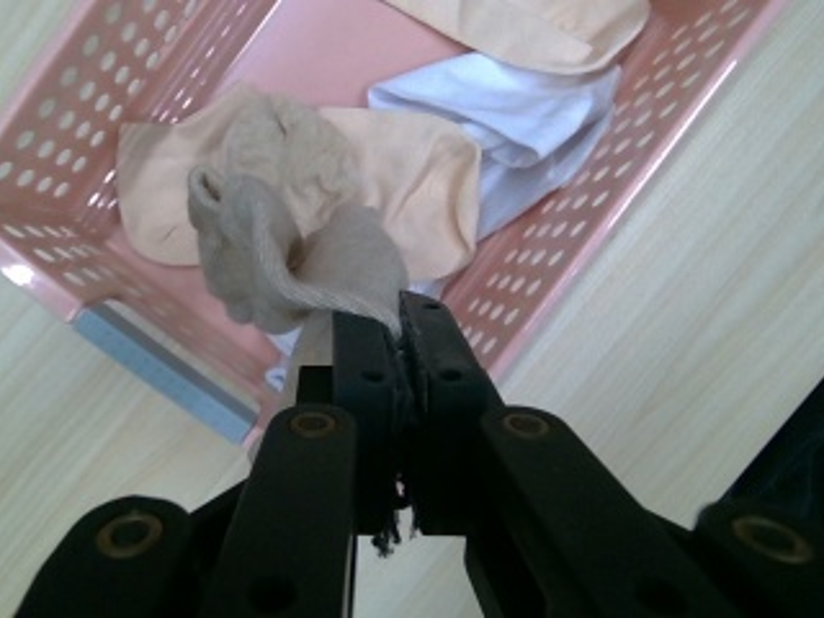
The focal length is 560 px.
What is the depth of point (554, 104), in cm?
26.3
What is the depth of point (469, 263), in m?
0.295
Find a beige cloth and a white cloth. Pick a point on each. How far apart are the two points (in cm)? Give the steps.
Beige cloth: pixel (544, 34), depth ≈ 27.3 cm
White cloth: pixel (531, 114), depth ≈ 25.7 cm
Difference in the image plane ≈ 4.7 cm
Depth difference = 27.3 - 25.7 = 1.6 cm
Total distance = √(difference in the image plane² + depth difference²) = √(4.7² + 1.6²) = 5.0 cm
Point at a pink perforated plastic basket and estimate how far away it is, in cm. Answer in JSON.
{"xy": [142, 57], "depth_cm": 25.3}
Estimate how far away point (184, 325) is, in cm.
26.1
